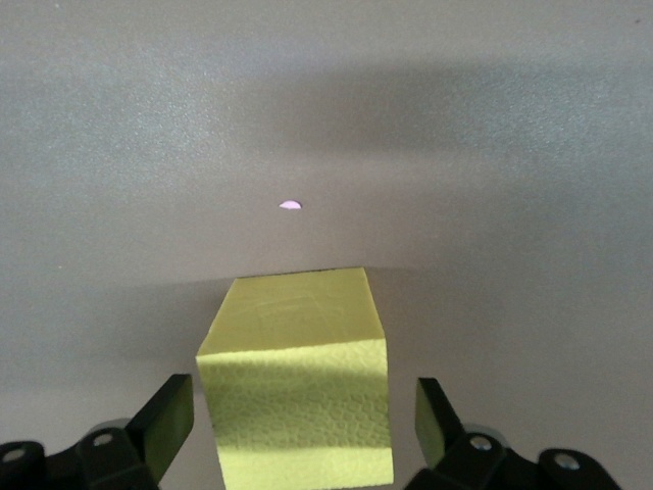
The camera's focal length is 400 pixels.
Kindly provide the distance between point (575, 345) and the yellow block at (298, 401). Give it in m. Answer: 0.154 m
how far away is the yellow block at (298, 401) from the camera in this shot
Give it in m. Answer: 0.129 m
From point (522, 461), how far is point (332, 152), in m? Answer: 0.127 m
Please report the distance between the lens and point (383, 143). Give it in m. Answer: 0.167 m
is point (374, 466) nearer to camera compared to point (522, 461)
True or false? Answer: false
